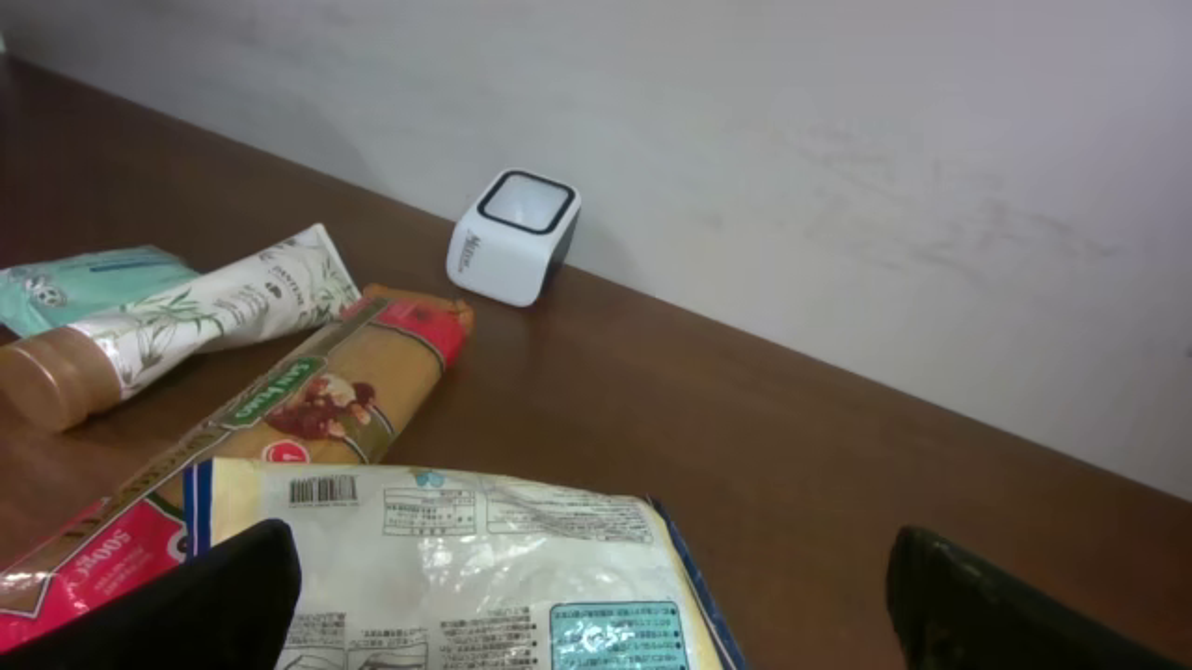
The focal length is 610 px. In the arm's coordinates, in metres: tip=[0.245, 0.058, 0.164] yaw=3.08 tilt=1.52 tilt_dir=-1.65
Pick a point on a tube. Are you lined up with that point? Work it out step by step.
Tube: at (77, 369)
Going straight down, the gripper lands: below the image
Offset right in the image ≈ -0.226 m
Offset up in the image ≈ 0.181 m
Image right, in the arm's axes = (cos(yaw), sin(yaw)) = (cos(3.08), sin(3.08)) = (-0.998, 0.062)
Image up, in the arm's axes = (-sin(yaw), cos(yaw)) = (-0.062, -0.998)
Move = offset right · image right + offset up · image up = -0.226 · (-0.998, 0.062) + 0.181 · (-0.062, -0.998) = (0.214, -0.195) m
Target = tip + move = (0.245, 0.058) + (0.214, -0.195) = (0.459, -0.137) m
Distance to move = √(0.214² + (-0.195)²) = 0.290 m
Lined up (within 0.02 m)? 0.290 ≥ 0.02, so no
